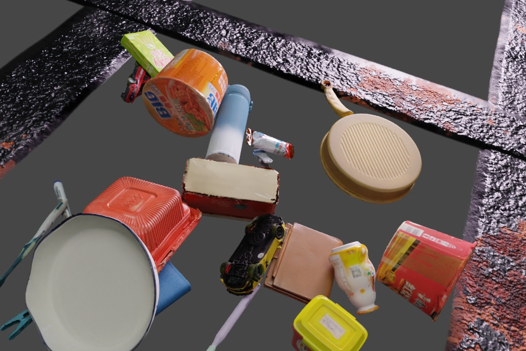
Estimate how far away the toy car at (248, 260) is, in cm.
80.6
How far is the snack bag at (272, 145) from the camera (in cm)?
98.2
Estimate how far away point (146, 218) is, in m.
0.747
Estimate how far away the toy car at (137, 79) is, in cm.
105.8
